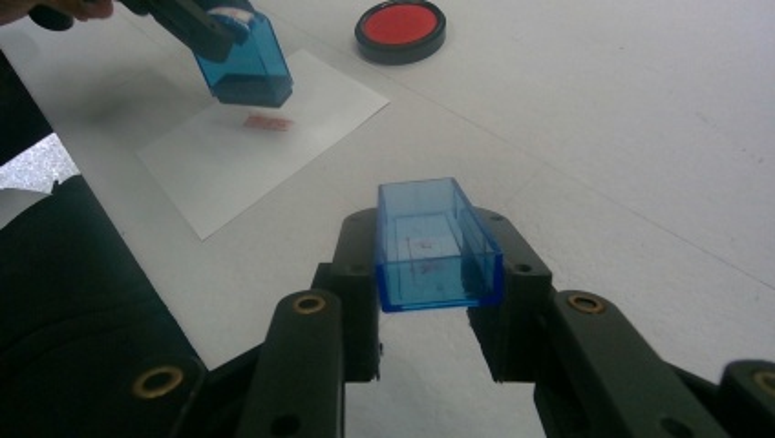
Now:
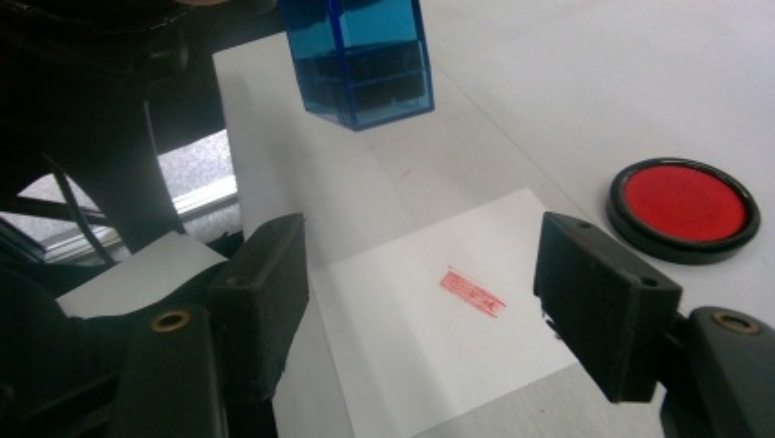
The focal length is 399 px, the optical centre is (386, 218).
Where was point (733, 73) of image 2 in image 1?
out of view
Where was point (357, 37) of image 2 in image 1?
moved
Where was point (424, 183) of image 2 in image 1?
hidden
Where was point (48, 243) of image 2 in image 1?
out of view
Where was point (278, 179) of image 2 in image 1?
[89, 100]
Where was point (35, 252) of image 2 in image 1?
out of view
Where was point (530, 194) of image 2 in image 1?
[304, 52]
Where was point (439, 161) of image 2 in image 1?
hidden
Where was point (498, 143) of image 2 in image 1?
[276, 26]
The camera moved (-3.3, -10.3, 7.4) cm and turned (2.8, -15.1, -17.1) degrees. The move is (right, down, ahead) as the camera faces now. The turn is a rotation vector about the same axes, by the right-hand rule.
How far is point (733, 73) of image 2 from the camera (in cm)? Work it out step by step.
In image 1: out of view, so can't triangulate
Depth: about 29.2 cm
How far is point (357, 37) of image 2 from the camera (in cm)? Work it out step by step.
In image 1: it moved, so can't triangulate
Depth: about 8.9 cm
